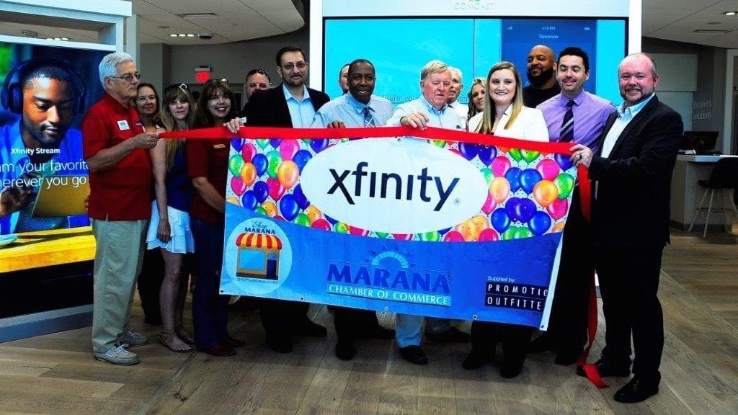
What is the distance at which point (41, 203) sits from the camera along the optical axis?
4.41 meters

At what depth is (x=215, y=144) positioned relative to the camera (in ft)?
12.4

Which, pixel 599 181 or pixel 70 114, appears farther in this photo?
pixel 70 114

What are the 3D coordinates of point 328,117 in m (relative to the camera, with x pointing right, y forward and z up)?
(-0.22, 4.04, 0.49)

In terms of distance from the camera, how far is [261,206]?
11.8ft

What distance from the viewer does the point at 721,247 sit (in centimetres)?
841

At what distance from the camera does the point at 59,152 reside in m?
4.43

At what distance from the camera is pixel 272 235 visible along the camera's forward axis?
361 cm

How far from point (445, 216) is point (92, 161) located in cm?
170

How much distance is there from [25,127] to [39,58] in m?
0.41

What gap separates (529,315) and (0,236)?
9.88ft

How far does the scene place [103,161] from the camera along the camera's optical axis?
3547 millimetres

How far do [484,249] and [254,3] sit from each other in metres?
8.39

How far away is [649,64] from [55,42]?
10.8 ft

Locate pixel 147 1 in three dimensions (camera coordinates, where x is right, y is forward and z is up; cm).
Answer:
(-306, 1027, 284)

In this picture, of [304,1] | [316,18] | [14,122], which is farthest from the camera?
[304,1]

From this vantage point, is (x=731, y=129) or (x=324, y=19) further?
(x=731, y=129)

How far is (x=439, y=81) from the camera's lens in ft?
12.3

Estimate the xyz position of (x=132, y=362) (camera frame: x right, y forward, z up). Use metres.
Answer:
(-1.20, 3.77, -0.79)

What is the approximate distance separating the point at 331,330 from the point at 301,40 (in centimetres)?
1132

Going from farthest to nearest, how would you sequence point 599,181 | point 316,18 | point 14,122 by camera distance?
point 316,18 → point 14,122 → point 599,181

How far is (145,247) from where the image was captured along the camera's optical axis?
4270 mm
